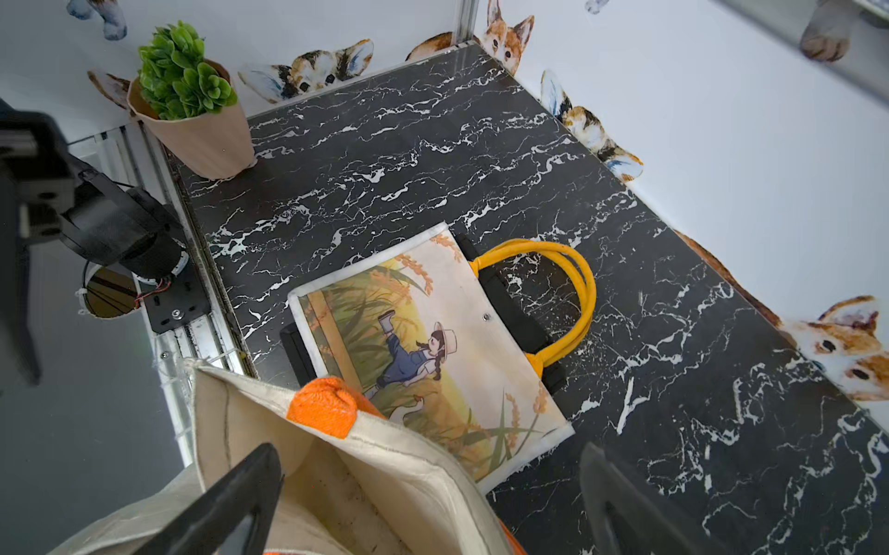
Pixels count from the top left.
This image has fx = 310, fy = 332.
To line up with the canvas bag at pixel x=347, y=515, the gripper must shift left.
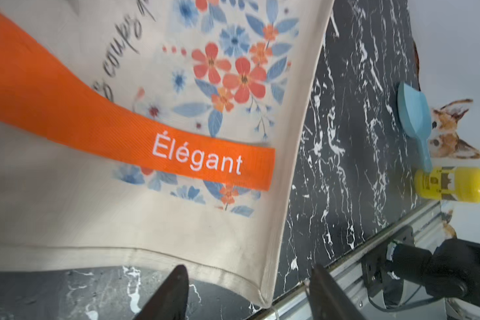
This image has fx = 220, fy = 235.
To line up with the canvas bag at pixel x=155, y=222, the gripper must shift left.
